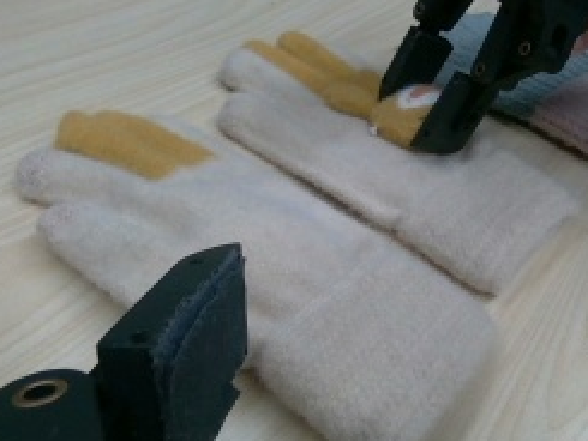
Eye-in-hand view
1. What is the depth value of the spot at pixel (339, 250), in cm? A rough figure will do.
20 cm
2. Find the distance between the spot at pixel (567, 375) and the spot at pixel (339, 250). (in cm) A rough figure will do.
9 cm
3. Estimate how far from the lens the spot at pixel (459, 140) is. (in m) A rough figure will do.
0.23 m
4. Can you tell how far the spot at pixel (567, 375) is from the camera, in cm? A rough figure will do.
17 cm
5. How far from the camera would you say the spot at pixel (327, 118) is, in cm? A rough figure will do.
26 cm
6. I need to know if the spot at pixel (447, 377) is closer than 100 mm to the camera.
No
